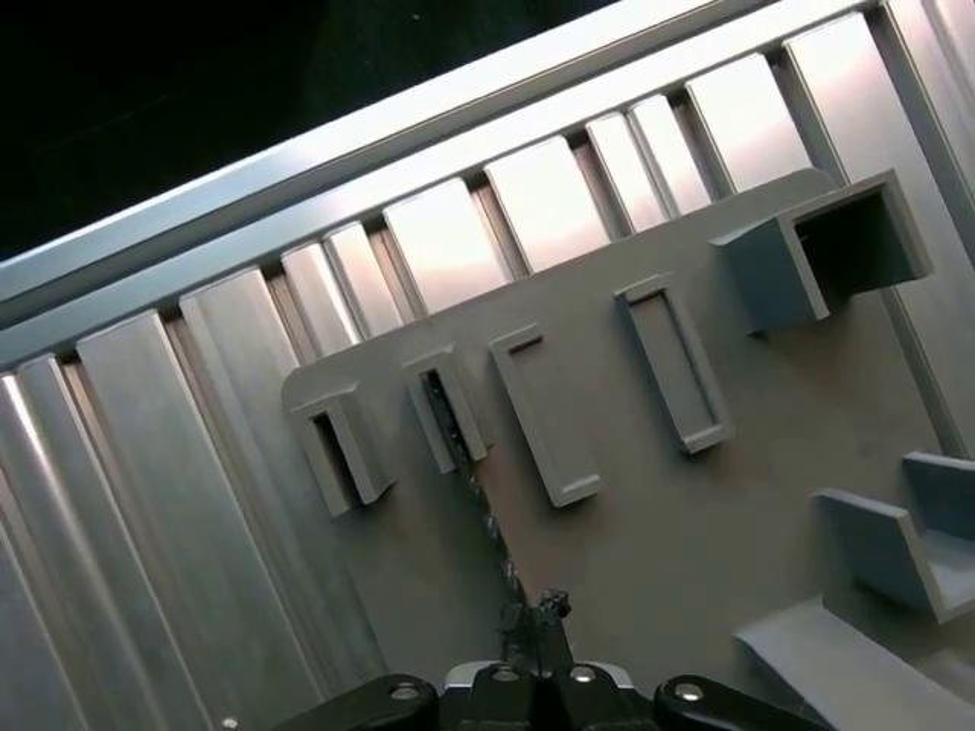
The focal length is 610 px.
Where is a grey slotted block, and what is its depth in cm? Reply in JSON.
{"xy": [858, 686], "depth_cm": 16.4}
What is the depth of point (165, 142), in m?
1.028
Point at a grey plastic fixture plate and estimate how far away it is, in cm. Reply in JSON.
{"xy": [668, 422], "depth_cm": 20.6}
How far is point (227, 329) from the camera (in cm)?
21.3
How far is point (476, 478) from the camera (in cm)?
20.5
